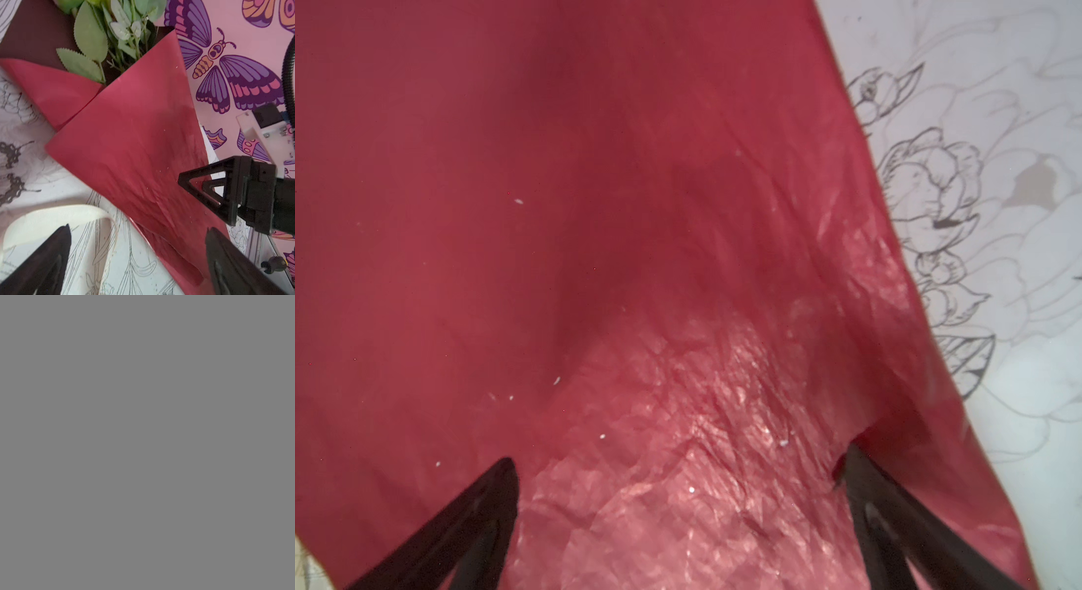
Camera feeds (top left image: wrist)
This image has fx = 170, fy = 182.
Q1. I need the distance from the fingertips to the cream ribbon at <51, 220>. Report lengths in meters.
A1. 0.110 metres.

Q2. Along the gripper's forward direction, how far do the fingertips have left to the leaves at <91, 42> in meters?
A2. 0.191 metres.

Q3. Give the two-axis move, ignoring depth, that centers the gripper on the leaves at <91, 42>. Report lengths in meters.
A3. Left: 0.057 metres, up: 0.095 metres.

